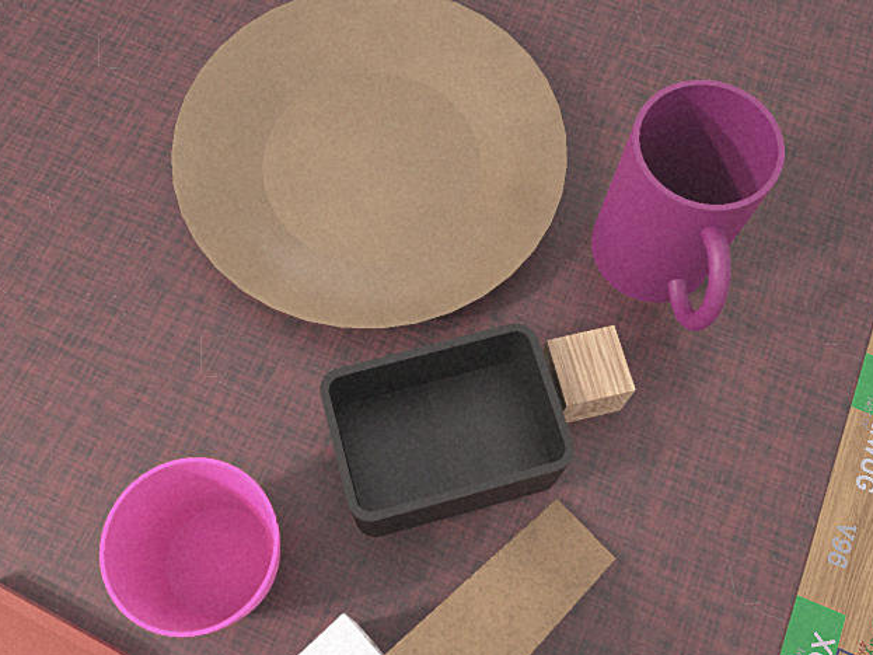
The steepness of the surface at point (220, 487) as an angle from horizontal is 80 deg.
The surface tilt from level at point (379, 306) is 26 deg.
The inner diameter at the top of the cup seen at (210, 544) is 75 millimetres.
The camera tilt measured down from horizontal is 68 deg.
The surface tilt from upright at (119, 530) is 6 deg.
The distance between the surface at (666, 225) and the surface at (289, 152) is 233 millimetres.
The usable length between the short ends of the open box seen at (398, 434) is 104 millimetres.
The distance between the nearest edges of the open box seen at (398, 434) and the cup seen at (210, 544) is 34 millimetres.
